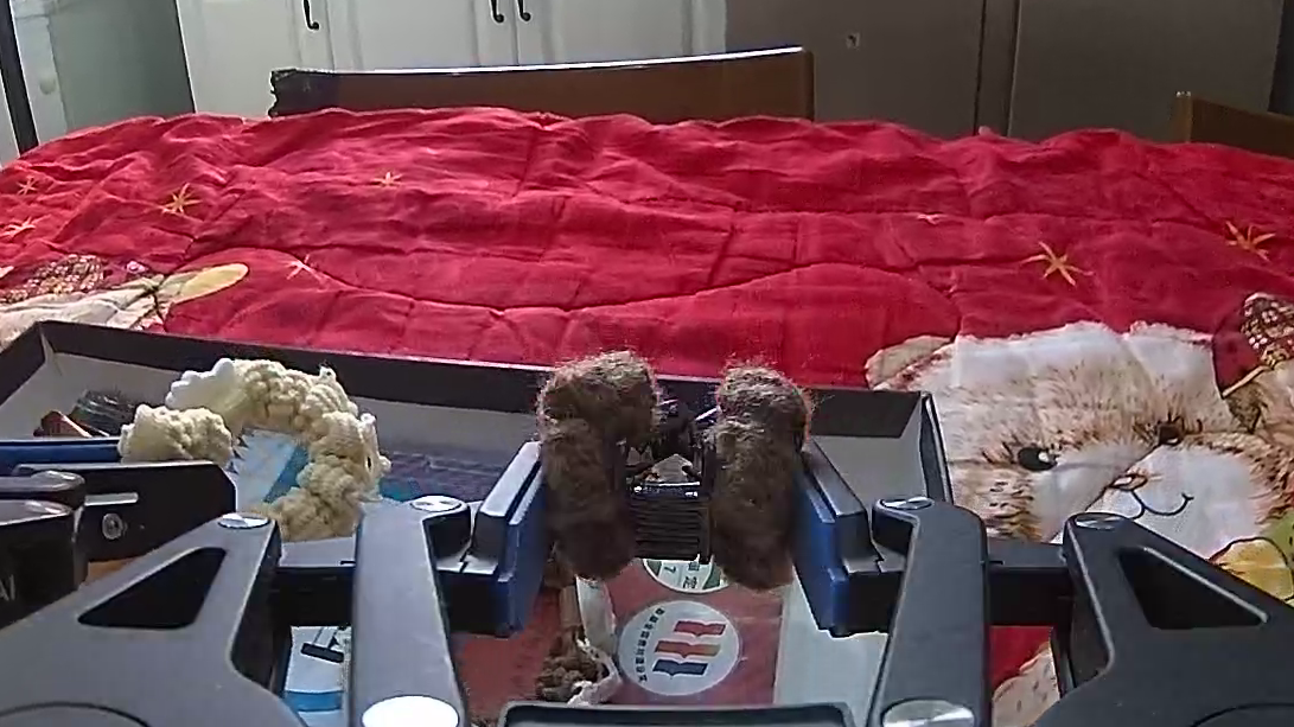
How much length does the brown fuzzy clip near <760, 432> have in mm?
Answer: 34 mm.
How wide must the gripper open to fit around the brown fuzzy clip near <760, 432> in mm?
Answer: 11 mm.
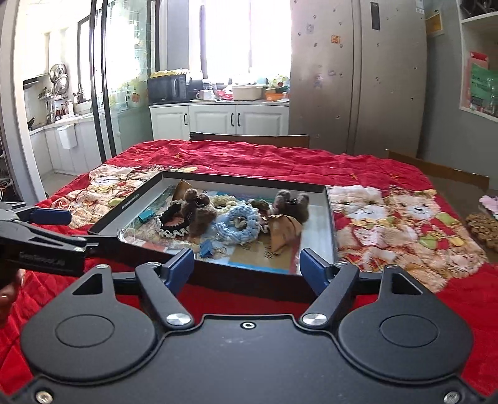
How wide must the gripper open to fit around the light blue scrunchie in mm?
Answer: 57 mm.
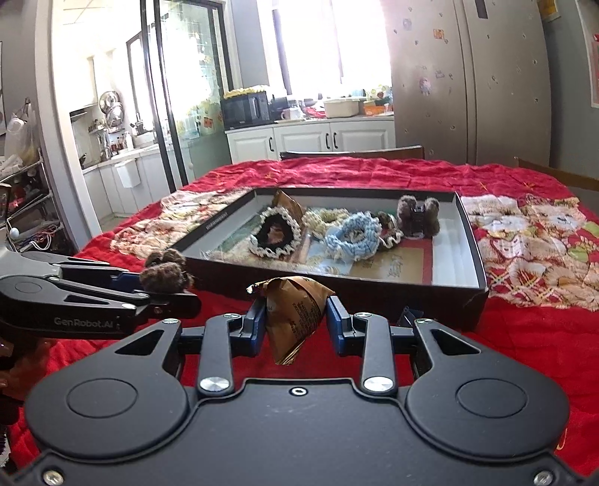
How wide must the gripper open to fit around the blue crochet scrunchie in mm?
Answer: 62 mm.
